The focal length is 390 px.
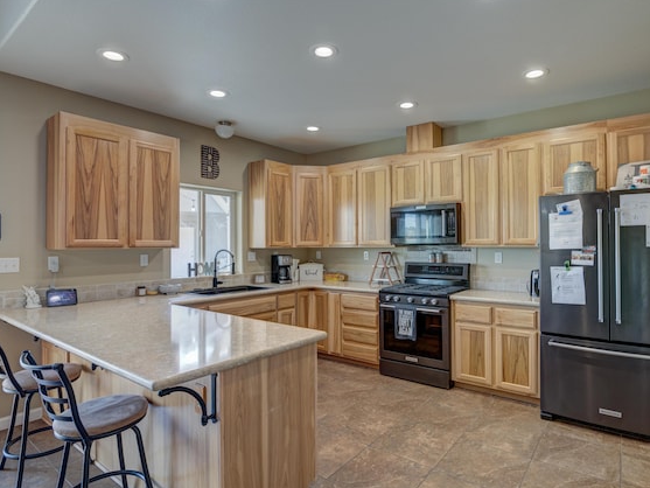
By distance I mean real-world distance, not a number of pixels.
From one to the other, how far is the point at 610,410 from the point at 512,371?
0.73 m

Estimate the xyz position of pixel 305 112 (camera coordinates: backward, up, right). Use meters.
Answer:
(-3.90, 1.31, -0.20)

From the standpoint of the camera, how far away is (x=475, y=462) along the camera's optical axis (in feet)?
7.96

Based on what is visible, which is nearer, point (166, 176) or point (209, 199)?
point (166, 176)

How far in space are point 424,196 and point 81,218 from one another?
3209mm

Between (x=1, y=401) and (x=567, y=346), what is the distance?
4.29 meters

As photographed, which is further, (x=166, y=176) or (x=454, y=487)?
(x=166, y=176)

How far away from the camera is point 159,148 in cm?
355

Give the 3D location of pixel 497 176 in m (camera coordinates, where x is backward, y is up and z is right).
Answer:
(-3.74, 0.65, 1.68)

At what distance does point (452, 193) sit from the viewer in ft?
13.2

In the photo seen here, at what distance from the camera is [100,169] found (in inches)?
126

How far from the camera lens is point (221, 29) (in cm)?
239

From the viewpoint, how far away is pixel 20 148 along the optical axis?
10.1 ft

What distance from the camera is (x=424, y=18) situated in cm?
224

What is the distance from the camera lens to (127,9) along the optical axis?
2197mm

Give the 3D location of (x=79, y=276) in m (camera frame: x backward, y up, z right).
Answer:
(-3.38, -0.27, -2.09)

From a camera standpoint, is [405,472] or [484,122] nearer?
[405,472]

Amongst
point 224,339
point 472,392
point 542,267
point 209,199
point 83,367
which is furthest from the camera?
point 209,199

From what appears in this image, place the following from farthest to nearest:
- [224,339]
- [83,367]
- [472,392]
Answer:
[472,392] > [83,367] > [224,339]

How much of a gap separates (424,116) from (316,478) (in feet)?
11.0

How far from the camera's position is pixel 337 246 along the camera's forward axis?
504 centimetres

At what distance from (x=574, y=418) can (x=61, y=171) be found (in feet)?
14.1

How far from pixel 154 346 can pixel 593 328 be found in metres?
2.92
